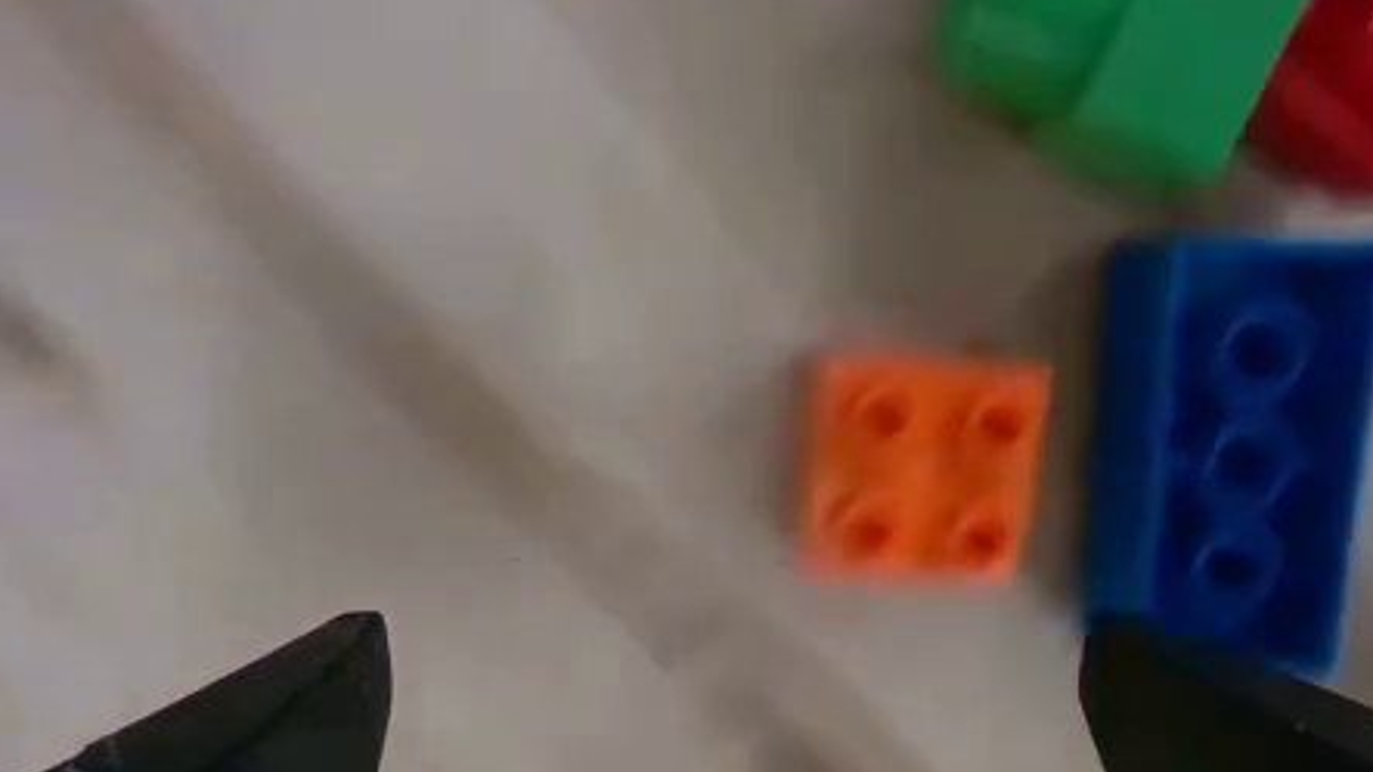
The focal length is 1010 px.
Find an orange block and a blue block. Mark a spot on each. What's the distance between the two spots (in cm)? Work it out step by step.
Orange block: pixel (928, 423), depth ~ 14.2 cm
Blue block: pixel (1244, 317), depth ~ 13.8 cm
Gap in the image plane ~ 4.5 cm
Depth gap = 14.2 - 13.8 = 0.4 cm
Distance = sqrt(gap in the image plane**2 + depth gap**2) = sqrt(4.5**2 + 0.4**2) = 4.5 cm
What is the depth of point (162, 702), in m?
0.17
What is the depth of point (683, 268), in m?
0.15
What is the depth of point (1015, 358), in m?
0.16
